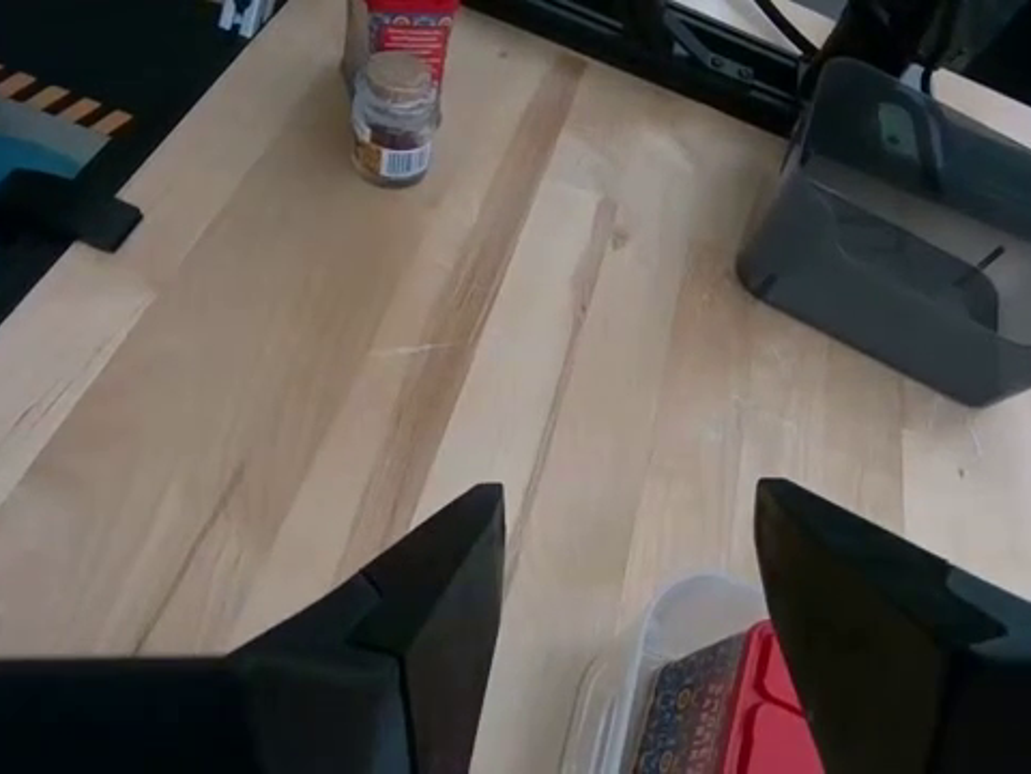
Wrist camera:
Along its longest axis, the small jar near (396, 93) measures 6.4cm.
A gripper closing on the small jar near (396, 93) needs an opening of about 4.2cm.
Given the small jar near (396, 93) and the red spice box near (724, 727), the farther one from the lens is the small jar.
